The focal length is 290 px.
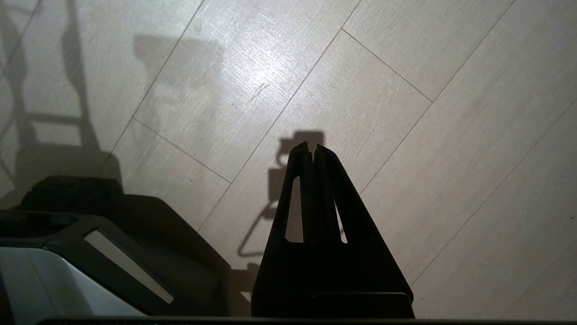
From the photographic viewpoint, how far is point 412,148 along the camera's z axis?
0.509 m

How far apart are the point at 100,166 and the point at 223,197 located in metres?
0.219

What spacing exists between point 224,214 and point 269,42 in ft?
1.007

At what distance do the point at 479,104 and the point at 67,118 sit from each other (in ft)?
2.305

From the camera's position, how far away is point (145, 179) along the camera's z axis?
19.98 inches

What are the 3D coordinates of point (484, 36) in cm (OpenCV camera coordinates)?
(32.3, -20.7, 47.2)

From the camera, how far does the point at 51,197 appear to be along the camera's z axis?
0.396 meters

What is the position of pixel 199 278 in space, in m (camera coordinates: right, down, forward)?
(-0.143, 0.186, 0.461)

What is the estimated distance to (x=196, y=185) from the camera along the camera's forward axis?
51.3 centimetres

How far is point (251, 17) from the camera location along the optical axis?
45.5 cm

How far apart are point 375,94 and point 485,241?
1.200ft

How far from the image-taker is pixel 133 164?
501 mm

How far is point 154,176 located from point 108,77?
0.579 ft

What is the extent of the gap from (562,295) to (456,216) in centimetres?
31.6

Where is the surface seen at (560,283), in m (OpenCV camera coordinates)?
(0.561, 0.251, 0.587)

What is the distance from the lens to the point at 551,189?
0.539 metres

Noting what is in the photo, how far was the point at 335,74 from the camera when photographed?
478 millimetres

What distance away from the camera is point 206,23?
0.455 metres
